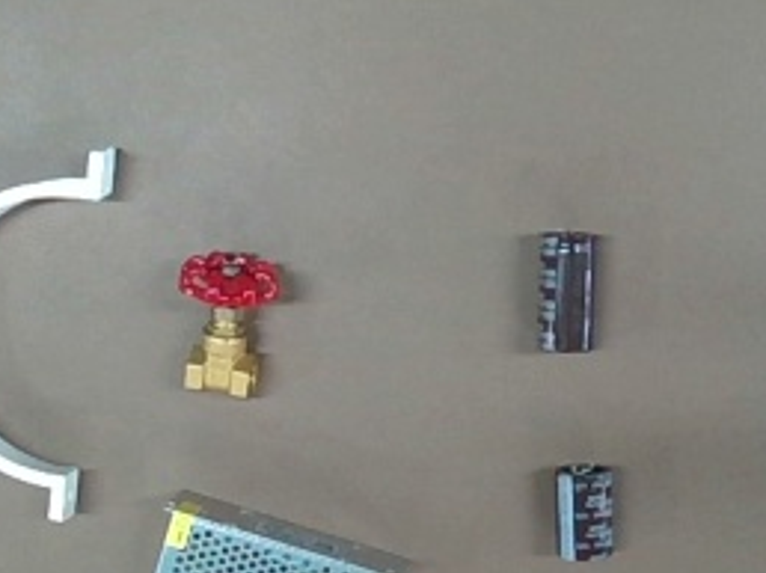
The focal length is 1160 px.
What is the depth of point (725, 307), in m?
0.62
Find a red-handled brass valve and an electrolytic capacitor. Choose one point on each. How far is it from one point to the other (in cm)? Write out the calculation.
Red-handled brass valve: pixel (236, 280), depth ≈ 58.7 cm
Electrolytic capacitor: pixel (565, 325), depth ≈ 59.4 cm
Gap in the image plane ≈ 17.0 cm
Depth gap = 59.4 − 58.7 = 0.7 cm
Distance = √(gap in the image plane² + depth gap²) = √(17.0² + 0.7²) = 17.0 cm
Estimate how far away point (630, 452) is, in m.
0.63
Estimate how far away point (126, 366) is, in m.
0.62
